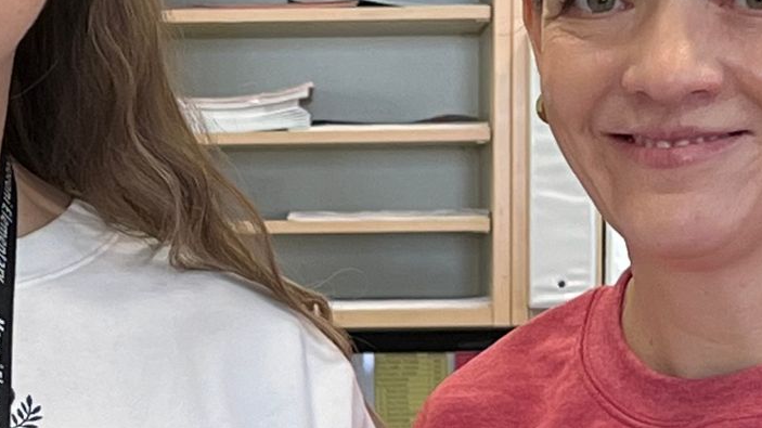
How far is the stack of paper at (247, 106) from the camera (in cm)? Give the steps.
Edges: (182, 109), (313, 92)
Real size ≈ 20.4 cm
Size in the image = √((313 - 182)² + (109 - 92)²) = 132 px
Focal length ≈ 2440 px
Distance from the camera = focal length × real size / size in the image = 2440 × 20.4 / 132 = 377.1 cm
